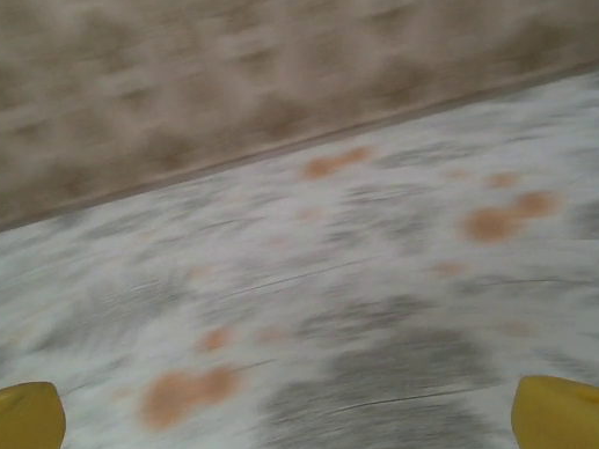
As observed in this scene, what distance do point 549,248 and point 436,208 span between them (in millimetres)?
93

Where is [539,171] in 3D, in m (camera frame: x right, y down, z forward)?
(0.205, -0.045, 0.394)

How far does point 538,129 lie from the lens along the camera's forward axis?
43.2cm

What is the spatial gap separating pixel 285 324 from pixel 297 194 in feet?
0.499

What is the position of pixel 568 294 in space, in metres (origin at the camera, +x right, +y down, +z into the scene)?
(0.180, 0.047, 0.308)

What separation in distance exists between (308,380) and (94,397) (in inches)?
6.91

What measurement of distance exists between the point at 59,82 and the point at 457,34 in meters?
0.429

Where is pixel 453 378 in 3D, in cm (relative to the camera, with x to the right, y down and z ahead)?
(9.8, 9.8, 28.8)

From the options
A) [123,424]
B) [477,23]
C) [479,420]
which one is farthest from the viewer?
[477,23]

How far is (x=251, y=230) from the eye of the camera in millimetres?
439

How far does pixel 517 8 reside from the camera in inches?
18.28

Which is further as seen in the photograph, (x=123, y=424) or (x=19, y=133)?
(x=19, y=133)

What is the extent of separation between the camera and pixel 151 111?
515mm

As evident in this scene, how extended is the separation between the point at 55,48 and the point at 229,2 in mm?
190

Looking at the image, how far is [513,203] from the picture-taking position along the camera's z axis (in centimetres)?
37.7

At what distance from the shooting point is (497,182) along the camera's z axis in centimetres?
39.8

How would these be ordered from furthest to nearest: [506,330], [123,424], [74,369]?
1. [74,369]
2. [123,424]
3. [506,330]

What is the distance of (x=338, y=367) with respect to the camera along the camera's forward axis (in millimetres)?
315

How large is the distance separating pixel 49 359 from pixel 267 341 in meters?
0.205

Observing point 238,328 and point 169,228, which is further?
point 169,228

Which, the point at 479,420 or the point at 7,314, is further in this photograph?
the point at 7,314

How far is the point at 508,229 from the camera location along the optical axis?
35.9 centimetres

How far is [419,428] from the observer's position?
0.892ft
